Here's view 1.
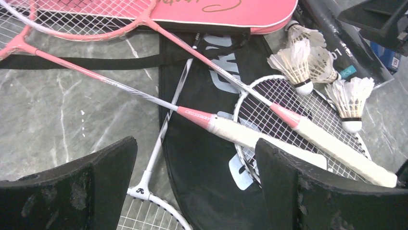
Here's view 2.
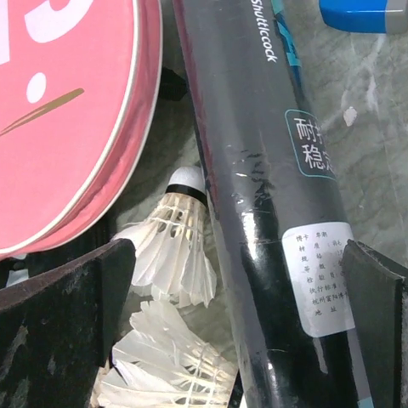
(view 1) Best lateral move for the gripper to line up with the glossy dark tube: right.
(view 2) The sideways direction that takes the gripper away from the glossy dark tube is left.
